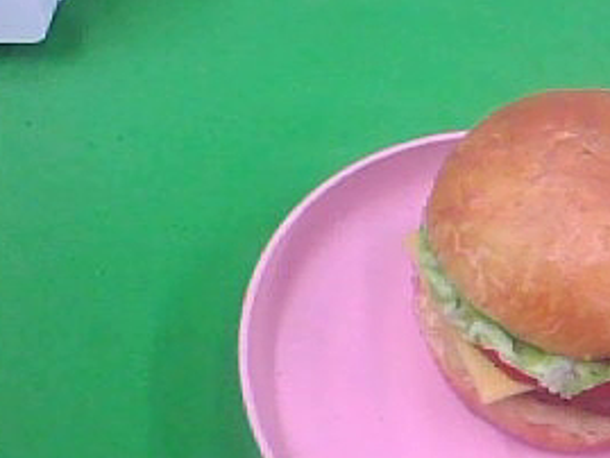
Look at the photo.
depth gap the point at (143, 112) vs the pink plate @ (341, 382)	0.111 m
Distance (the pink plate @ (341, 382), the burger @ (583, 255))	0.114 m
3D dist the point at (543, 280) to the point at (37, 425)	0.190 m
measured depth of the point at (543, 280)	0.325 m
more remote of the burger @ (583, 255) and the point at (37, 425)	the point at (37, 425)
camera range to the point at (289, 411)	0.390 m
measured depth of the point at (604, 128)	0.334 m
